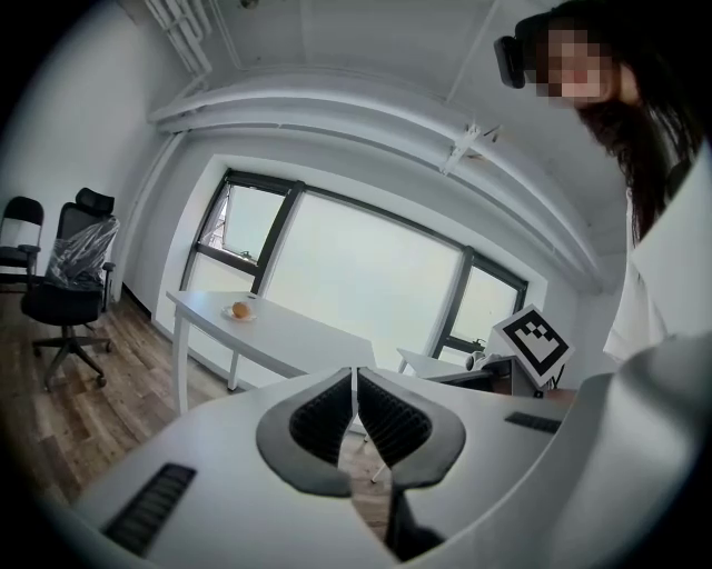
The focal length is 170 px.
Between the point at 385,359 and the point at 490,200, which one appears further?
the point at 385,359

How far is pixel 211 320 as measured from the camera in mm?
472

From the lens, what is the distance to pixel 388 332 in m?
1.45

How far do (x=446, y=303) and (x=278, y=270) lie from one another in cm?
156.6

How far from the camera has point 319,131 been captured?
3.223ft

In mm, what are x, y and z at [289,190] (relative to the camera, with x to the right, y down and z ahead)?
(-620, -878, 1382)

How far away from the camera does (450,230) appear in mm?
1304

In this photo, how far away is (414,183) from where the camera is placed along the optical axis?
3.707ft

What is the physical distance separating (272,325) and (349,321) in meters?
0.83

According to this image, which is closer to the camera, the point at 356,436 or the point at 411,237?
the point at 356,436

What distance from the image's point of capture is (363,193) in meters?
1.28

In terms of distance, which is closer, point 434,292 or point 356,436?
point 356,436

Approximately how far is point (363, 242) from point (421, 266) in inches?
22.24

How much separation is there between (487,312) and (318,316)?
1.68 m

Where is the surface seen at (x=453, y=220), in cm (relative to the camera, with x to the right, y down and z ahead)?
(74.2, -49.3, 113.9)

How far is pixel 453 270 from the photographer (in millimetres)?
1471

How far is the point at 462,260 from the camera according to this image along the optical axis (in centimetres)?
143.3

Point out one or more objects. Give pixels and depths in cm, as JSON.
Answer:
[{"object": "long white table", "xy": [302, 339], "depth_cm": 67.0}, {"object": "small white plate", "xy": [229, 312], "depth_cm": 58.8}]
